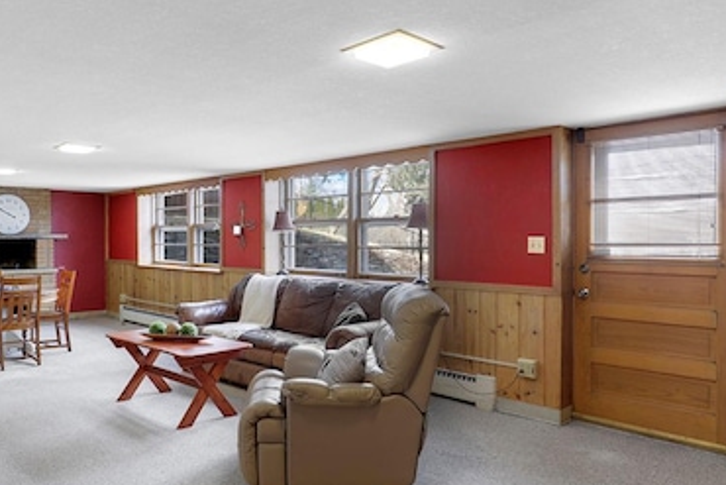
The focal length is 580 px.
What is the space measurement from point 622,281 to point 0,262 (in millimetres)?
7823

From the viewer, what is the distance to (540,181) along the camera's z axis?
14.5 ft

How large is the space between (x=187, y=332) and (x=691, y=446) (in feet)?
11.2

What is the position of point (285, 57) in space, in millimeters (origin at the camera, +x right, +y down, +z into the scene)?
(-347, -801, 2514)

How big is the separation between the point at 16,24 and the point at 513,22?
5.93 ft

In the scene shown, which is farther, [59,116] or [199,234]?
[199,234]

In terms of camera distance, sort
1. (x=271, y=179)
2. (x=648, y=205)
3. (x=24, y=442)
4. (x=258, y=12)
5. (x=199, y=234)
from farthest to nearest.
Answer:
(x=199, y=234) → (x=271, y=179) → (x=648, y=205) → (x=24, y=442) → (x=258, y=12)

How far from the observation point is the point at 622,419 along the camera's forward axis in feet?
13.9

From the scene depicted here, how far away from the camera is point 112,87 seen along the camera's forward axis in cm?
286

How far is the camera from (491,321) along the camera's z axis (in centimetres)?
467

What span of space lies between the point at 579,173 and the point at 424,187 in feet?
4.30

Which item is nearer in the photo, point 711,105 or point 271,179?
point 711,105

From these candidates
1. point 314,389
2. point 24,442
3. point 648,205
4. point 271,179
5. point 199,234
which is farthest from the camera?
point 199,234

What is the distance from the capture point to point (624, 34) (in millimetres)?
2417

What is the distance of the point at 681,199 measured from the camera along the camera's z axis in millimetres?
4061

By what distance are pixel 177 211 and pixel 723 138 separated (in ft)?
20.8

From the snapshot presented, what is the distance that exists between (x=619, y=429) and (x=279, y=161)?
3.67 metres

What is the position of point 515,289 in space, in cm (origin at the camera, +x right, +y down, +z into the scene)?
(109, 35, 453)

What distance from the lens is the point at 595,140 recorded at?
4.33 meters

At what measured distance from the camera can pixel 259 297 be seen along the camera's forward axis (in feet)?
18.8

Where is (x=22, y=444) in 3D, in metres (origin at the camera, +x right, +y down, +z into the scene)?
(-2.09, 1.25, 3.32)

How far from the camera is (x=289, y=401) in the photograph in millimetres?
2840

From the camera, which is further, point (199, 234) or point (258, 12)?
point (199, 234)
